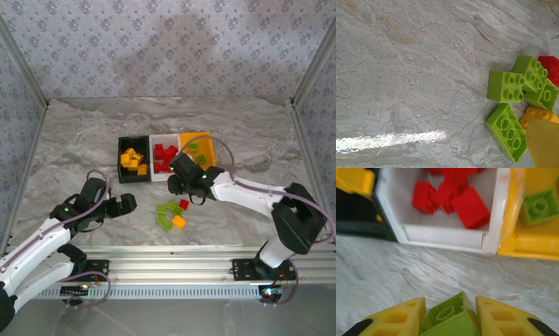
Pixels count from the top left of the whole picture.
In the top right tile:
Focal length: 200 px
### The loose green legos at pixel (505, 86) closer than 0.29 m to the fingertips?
Yes

